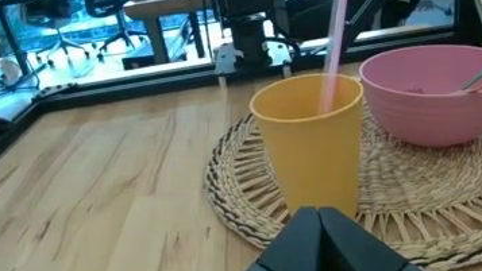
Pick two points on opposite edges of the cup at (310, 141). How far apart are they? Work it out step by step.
Real size ≈ 7.1 cm
Opposite edges: (262, 139), (359, 145)
Apparent size = √((359 - 262)² + (145 - 139)²) = 97 px
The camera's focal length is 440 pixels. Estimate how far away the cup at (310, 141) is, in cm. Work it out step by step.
Depth = focal length · real size / apparent size = 440 · 7.1 / 97 = 32.2 cm
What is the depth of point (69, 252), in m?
0.39
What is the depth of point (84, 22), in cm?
446.4
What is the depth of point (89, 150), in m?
0.58
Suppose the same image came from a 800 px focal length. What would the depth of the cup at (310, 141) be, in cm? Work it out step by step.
Depth = focal length · real size / apparent size = 800 · 7.1 / 97 = 58.6 cm
